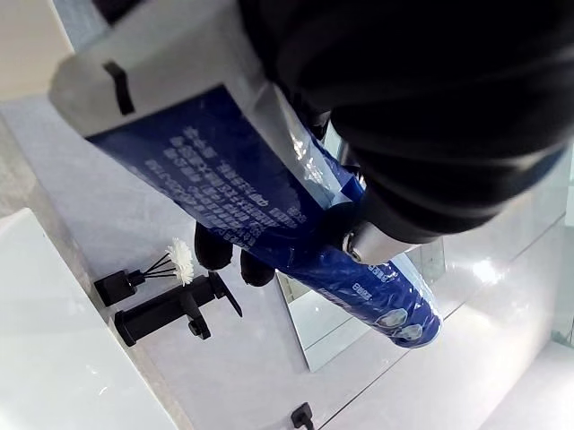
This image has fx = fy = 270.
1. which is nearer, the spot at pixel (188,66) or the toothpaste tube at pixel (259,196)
spot at pixel (188,66)
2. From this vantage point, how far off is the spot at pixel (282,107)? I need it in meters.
0.073
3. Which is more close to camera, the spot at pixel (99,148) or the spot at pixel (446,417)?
spot at pixel (99,148)
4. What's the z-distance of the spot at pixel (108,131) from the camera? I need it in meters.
0.065
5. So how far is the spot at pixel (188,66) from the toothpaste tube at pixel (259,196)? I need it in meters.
0.043
